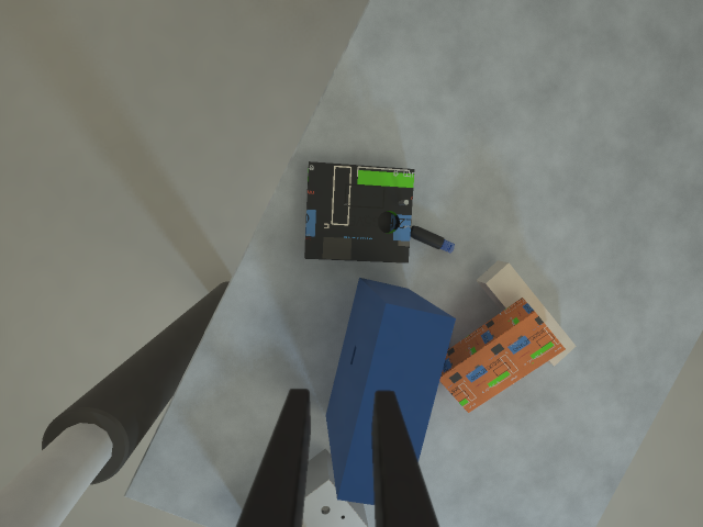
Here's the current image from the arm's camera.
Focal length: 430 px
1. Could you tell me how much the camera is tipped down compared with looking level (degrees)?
Roughly 81 deg.
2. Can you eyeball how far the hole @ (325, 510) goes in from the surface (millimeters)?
Roughly 6 millimetres.
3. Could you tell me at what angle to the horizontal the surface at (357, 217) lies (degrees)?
Roughly 0 deg.
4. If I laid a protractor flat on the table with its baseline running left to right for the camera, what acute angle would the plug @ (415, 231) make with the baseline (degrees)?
Roughly 23 deg.
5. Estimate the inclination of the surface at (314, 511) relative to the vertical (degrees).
Roughly 89 deg.
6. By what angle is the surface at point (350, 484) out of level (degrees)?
Roughly 0 deg.
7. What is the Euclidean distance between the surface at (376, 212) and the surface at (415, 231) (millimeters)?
Roughly 55 millimetres.
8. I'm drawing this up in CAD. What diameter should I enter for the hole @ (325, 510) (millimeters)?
Roughly 10 millimetres.
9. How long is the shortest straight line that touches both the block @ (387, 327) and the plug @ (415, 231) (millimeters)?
Roughly 57 millimetres.
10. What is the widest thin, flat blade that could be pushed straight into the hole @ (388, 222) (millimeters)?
Roughly 25 millimetres.
